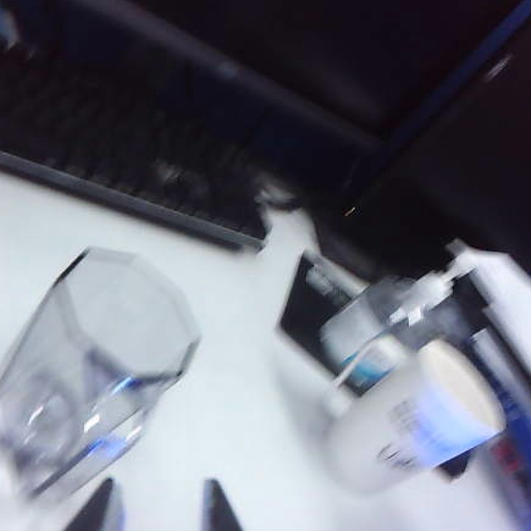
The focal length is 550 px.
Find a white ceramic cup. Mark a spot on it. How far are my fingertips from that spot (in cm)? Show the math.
Where the fingertips would meet: at (161, 488), depth ≈ 9.5 cm
White ceramic cup: at (433, 408), depth ≈ 41.6 cm
Ahead = object depth - fingertip depth = 41.6 - 9.5 = 32.1 cm
Right of the fingertips ≈ 17.3 cm
Down from the fingertips ≈ 6.8 cm
Distance = sqrt(ahead^2 + right^2 + down^2) = sqrt(32.1^2 + 17.3^2 + 6.8^2) = 37.1 cm
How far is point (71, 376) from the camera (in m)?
0.257
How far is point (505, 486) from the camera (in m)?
0.655
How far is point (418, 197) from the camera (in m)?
0.796
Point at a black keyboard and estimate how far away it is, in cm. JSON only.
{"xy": [51, 121], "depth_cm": 47.7}
